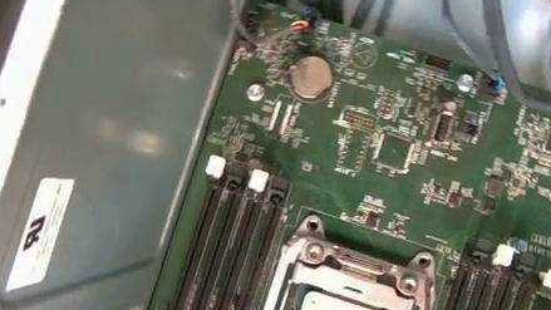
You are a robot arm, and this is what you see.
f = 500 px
Question: Can you estimate how wide the round silver coin battery actually is? Report lengths in millimetres. A rough figure will do.
Answer: About 21 mm.

Question: How far off is the round silver coin battery from whoever took this picture? Report lengths in millimetres. A rough figure will do.
Answer: Maybe 235 mm.

Question: the depth at the cpu cover? Report lengths in millimetres. A rough figure will do.
Answer: About 232 mm.

